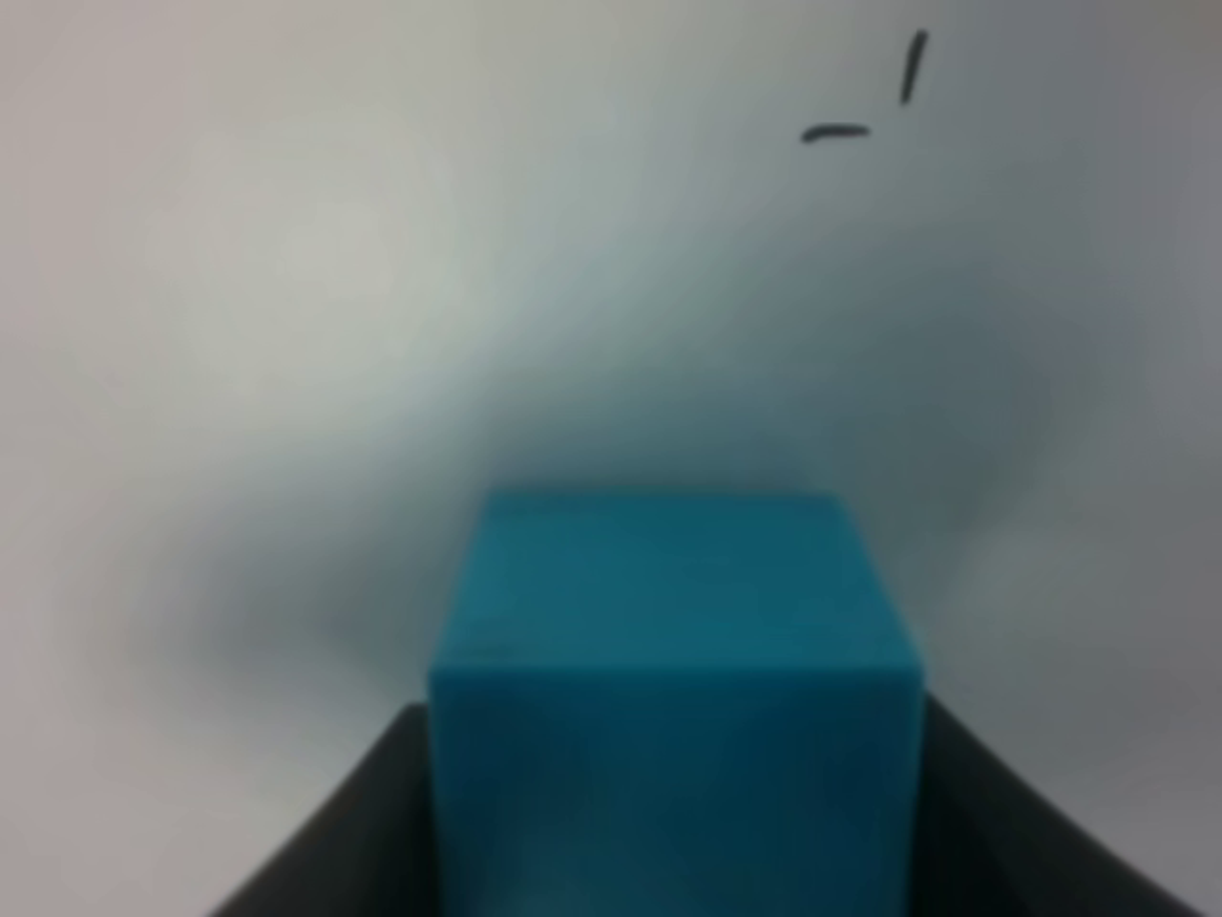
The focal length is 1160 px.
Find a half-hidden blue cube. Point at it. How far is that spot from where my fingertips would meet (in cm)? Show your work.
Where the fingertips would meet: pixel (639, 749), depth: about 12.0 cm
Half-hidden blue cube: pixel (676, 696), depth: about 10.3 cm
Ahead = object depth - fingertip depth = 10.3 - 12.0 = -1.7 cm
Right of the fingertips: about 0.3 cm
Down from the fingertips: about -0.9 cm
Total distance = sqrt(ahead^2 + right^2 + down^2) = sqrt((-1.7)^2 + 0.3^2 + (-0.9)^2) = 1.9 cm
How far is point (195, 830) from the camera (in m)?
0.092
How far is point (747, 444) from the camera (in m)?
0.134
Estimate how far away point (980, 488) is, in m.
0.136
